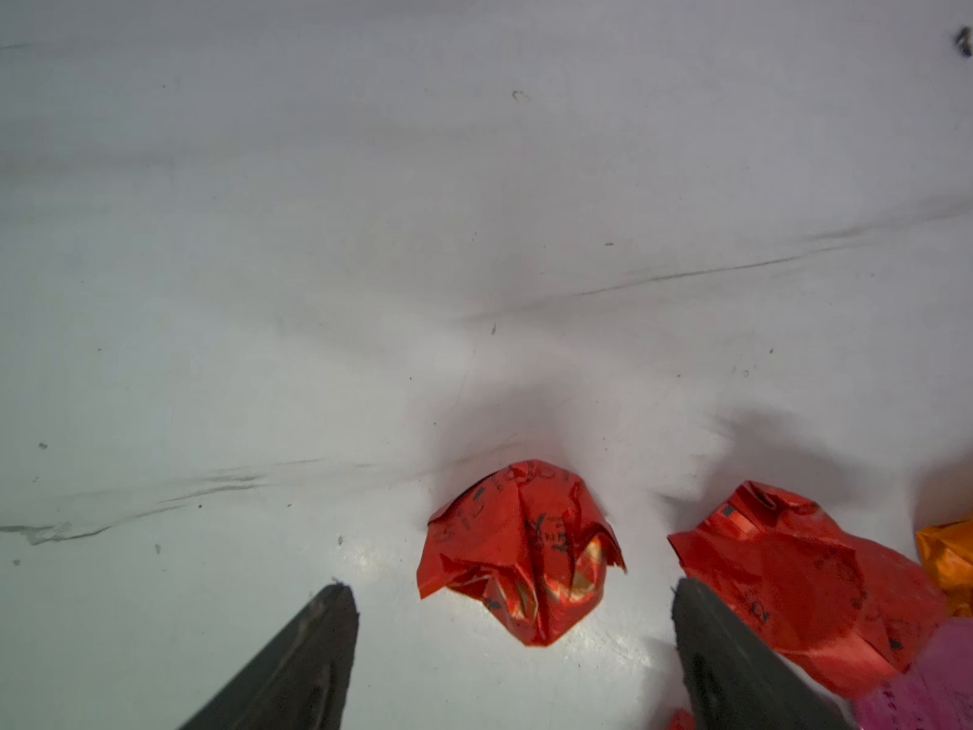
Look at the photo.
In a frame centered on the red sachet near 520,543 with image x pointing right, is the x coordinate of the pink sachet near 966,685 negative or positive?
positive
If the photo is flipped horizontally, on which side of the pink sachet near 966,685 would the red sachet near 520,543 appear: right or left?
right
